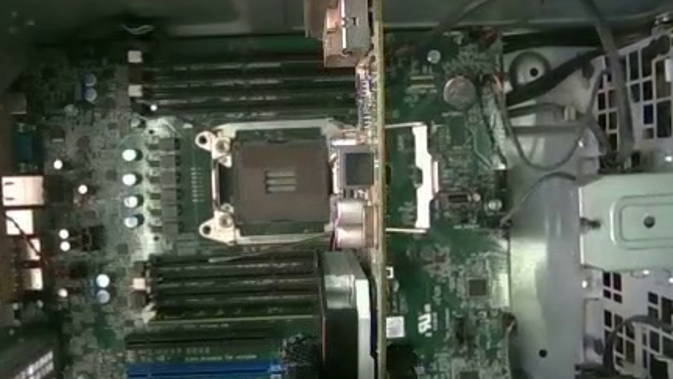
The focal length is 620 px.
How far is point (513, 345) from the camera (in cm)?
39.9
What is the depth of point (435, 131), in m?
0.388
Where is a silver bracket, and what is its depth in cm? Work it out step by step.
Position in the image: (641, 220)
Edges: (660, 174), (663, 266)
Size in the image = √((663 - 660)² + (266 - 174)²) = 92 px
Real size ≈ 4.7 cm
Depth = focal length × real size / size in the image = 620 × 4.7 / 92 = 31.7 cm
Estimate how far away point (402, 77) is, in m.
0.387
